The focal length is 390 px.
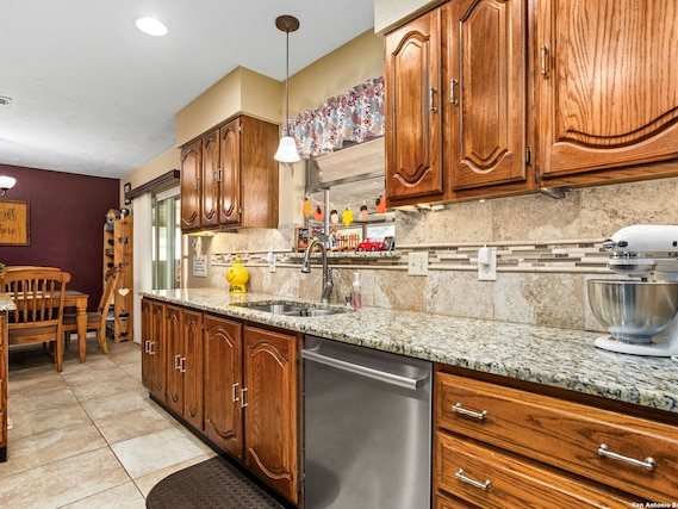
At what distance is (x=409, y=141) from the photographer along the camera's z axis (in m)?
1.66

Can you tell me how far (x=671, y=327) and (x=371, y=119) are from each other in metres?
1.72

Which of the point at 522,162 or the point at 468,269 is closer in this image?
the point at 522,162

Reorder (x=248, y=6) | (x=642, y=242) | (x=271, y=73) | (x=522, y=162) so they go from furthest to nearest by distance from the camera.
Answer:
(x=271, y=73) → (x=248, y=6) → (x=522, y=162) → (x=642, y=242)

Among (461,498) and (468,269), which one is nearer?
(461,498)

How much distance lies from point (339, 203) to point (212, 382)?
1.31 meters

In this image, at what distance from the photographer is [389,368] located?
125cm

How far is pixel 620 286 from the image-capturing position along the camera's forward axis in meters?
1.02

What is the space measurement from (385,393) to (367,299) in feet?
3.19

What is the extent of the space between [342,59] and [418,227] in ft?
4.28

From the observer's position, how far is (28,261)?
230 inches

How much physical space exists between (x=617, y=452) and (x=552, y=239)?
87 cm

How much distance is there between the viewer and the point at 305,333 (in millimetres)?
1564

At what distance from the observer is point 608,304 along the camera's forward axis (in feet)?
3.46

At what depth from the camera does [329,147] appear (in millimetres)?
2541

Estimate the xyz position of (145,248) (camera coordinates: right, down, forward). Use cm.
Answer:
(-255, -8, 526)

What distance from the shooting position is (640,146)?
1.06 m

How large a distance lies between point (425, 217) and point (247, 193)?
1.46 metres

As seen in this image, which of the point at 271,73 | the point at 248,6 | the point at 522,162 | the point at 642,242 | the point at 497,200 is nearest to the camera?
the point at 642,242

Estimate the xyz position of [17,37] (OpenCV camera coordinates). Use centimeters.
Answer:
(-197, -133, 246)

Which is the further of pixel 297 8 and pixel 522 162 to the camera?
pixel 297 8

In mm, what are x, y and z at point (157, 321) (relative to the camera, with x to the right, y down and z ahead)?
(-1324, 488, 2911)

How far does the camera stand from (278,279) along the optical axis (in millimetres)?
2944
